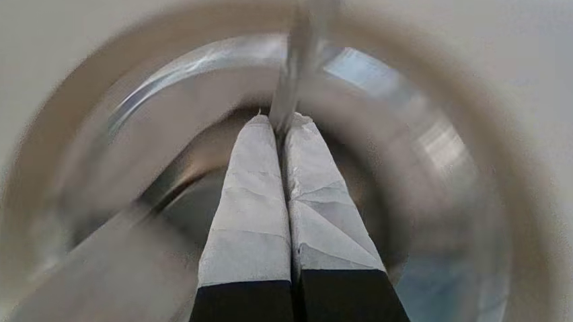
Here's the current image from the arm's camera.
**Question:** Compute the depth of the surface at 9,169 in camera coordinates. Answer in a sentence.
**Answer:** The distance between the lens and the surface at 9,169 is 22.9 cm.

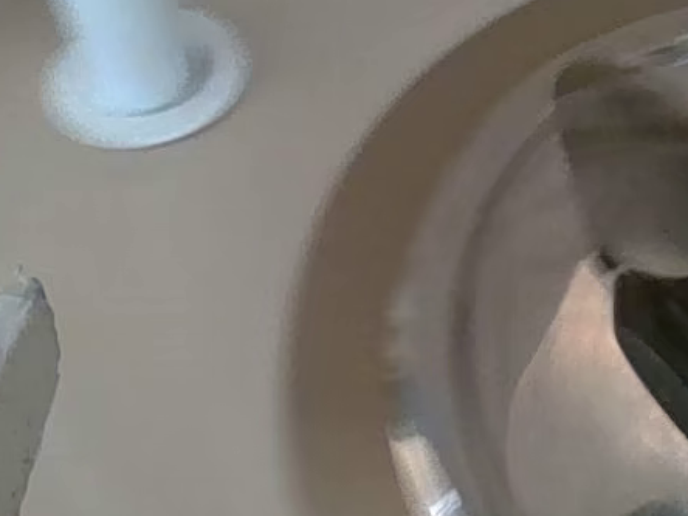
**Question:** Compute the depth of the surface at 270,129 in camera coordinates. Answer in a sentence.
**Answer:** The distance between the lens and the surface at 270,129 is 29.4 cm.

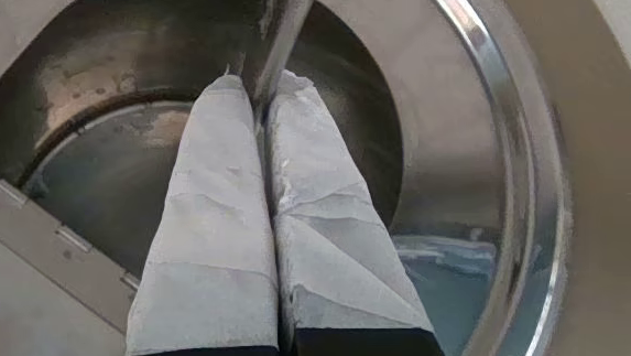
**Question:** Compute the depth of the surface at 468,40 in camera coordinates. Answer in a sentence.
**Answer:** The distance between the lens and the surface at 468,40 is 27.5 cm.

